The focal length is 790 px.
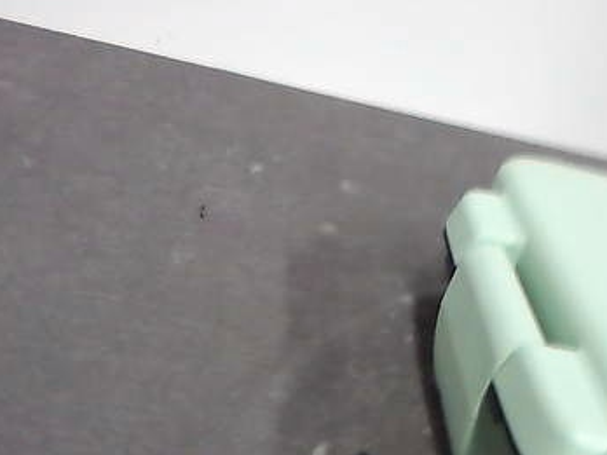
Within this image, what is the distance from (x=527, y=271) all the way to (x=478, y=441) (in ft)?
0.253

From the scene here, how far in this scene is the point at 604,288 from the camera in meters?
0.294

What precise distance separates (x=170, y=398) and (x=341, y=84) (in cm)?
45.5

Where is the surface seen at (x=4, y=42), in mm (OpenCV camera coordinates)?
(-235, -145, 653)

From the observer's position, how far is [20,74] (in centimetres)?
59.8

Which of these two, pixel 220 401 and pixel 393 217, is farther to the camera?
pixel 393 217

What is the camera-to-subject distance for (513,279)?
0.318 metres

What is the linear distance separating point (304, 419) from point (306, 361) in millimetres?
40

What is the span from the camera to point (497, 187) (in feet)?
1.299

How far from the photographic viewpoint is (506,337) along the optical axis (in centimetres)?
28.2

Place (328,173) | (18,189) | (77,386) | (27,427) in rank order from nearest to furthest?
(27,427)
(77,386)
(18,189)
(328,173)

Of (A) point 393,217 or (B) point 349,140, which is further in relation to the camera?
(B) point 349,140

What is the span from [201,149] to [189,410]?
10.60 inches

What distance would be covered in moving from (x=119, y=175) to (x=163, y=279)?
0.117 meters

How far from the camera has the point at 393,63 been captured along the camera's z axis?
71.2 centimetres

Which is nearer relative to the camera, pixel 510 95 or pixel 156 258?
pixel 156 258

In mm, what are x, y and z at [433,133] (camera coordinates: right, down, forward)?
(114, -83, 701)

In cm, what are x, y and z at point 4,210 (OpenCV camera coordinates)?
(-15.5, -0.8, 42.2)

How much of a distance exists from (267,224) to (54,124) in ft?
0.542

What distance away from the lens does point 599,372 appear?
0.253 meters

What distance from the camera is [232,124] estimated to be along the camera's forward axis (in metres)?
0.607

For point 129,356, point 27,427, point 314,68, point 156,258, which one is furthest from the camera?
point 314,68

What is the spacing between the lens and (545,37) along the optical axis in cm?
70.2
